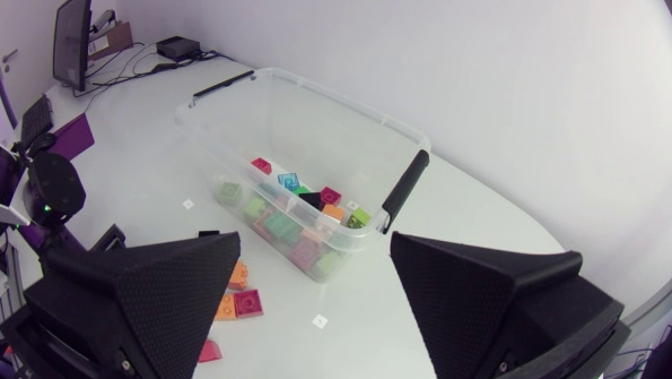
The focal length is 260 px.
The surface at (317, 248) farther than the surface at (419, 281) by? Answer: 17.5 cm
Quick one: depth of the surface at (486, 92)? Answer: 44.5 cm
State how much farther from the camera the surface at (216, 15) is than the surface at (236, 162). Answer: 50.0 cm
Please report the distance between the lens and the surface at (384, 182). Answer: 36.2 cm
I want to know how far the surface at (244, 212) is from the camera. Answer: 33.8 cm
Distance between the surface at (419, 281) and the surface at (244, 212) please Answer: 29.9 cm
